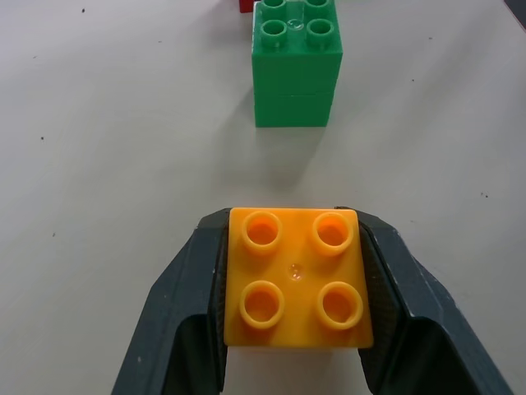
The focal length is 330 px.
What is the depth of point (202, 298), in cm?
6.2
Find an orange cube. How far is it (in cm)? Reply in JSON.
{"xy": [297, 290], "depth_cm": 7.7}
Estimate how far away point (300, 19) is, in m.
0.133
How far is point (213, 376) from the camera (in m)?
0.067
